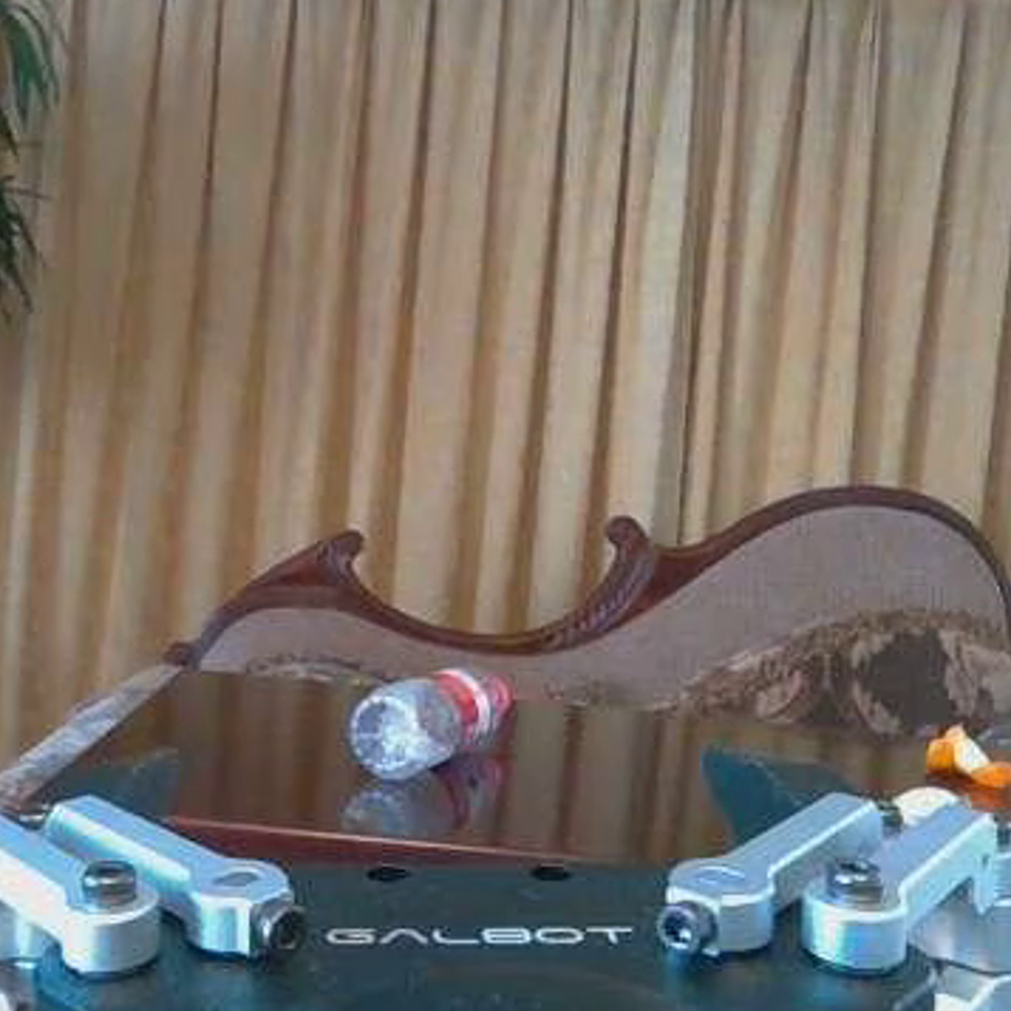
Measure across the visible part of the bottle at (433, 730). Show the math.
Real size ≈ 5.9 cm
Opposite edges: (417, 681), (443, 759)
Size in the image = √((443 − 417)² + (759 − 681)²) = 82 px
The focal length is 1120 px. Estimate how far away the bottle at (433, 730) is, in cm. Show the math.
Depth = focal length × real size ÷ size in the image = 1120 × 5.9 ÷ 82 = 80.6 cm
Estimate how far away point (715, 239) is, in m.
2.807
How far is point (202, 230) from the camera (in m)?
2.802
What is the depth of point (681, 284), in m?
2.757
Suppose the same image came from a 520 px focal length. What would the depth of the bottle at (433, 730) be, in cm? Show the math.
Depth = focal length × real size ÷ size in the image = 520 × 5.9 ÷ 82 = 37.4 cm
